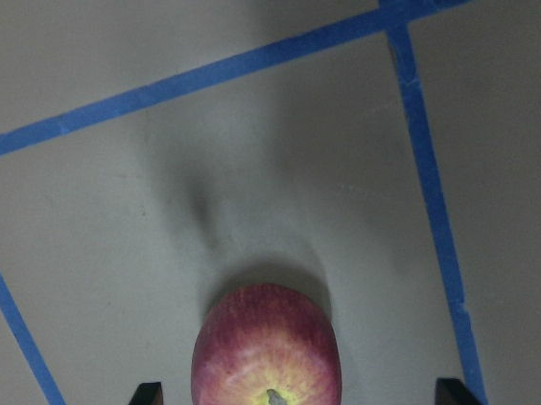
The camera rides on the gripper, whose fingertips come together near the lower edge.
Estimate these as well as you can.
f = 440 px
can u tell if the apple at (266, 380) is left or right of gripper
From what I can see, left.

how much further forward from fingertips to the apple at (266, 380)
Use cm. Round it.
3 cm or so.

